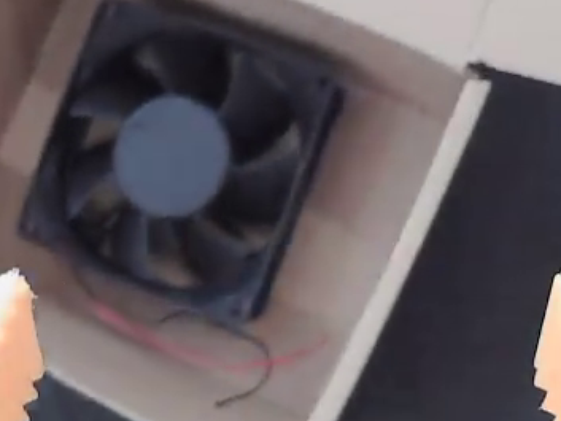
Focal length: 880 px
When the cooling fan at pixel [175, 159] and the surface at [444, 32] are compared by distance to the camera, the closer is the surface at [444, 32].
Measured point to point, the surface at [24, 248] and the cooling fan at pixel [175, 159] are 3.3 inches apart.
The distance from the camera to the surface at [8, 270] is 13.4 inches.
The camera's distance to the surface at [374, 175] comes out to 12.7 inches.
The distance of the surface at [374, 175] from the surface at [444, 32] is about 3.9 inches.
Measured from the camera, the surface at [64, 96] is 12.2 inches away.
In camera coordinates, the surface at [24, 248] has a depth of 13.4 inches.
